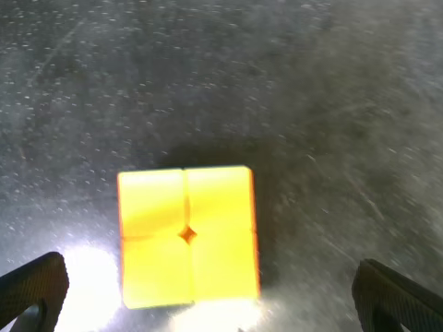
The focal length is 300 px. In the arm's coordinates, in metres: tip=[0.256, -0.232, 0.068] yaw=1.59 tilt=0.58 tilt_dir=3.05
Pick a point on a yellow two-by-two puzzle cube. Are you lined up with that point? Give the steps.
Yellow two-by-two puzzle cube: at (188, 234)
Where the gripper would land: (209, 253)
Offset right in the picture: about -0.008 m
Offset up in the picture: about 0.007 m
Picture right, in the arm's axes = (cos(yaw), sin(yaw)) = (cos(1.59), sin(1.59)) = (-0.019, 1.000)
Picture up, in the arm's axes = (-sin(yaw), cos(yaw)) = (-1.000, -0.019)
Move = offset right * picture right + offset up * picture up = -0.008 * (-0.019, 1.000) + 0.007 * (-1.000, -0.019) = (-0.007, -0.008) m
New position = tip + move = (0.256, -0.232) + (-0.007, -0.008) = (0.249, -0.240) m
Length of the move = sqrt((-0.007)^2 + (-0.008)^2) = 0.011 m
Lined up (within 0.02 m)? 0.011 < 0.02, so yes
